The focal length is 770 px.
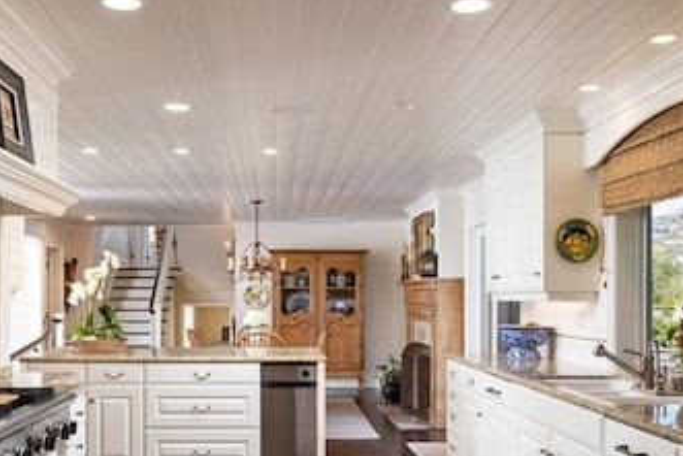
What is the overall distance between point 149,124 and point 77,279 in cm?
797

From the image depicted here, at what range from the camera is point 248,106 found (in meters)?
4.58

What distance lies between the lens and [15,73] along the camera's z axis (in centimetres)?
315

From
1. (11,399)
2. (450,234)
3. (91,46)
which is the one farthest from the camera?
(450,234)

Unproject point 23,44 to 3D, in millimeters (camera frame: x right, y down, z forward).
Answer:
(-1333, -765, 3221)

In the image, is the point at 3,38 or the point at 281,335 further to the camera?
the point at 281,335

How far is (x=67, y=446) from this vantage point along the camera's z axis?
318cm

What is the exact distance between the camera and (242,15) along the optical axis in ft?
10.2

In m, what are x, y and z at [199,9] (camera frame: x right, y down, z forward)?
(-0.55, -0.84, 3.02)

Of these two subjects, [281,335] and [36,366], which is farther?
[281,335]

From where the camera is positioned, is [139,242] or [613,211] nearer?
[613,211]

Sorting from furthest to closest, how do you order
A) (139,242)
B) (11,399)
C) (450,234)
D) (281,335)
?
(139,242), (281,335), (450,234), (11,399)

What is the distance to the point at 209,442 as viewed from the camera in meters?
5.17

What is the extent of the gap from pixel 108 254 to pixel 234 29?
2487 mm

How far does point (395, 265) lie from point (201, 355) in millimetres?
6418

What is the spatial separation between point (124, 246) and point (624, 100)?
37.9 feet

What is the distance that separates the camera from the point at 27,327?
9581 millimetres

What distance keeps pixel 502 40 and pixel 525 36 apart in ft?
0.33

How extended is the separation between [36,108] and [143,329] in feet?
30.3

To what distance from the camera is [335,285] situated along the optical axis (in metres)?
11.0

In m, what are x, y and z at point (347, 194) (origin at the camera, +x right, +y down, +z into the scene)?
(0.06, -0.35, 8.51)

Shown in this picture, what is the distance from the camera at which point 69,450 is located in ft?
10.6

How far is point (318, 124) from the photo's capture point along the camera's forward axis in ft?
16.6
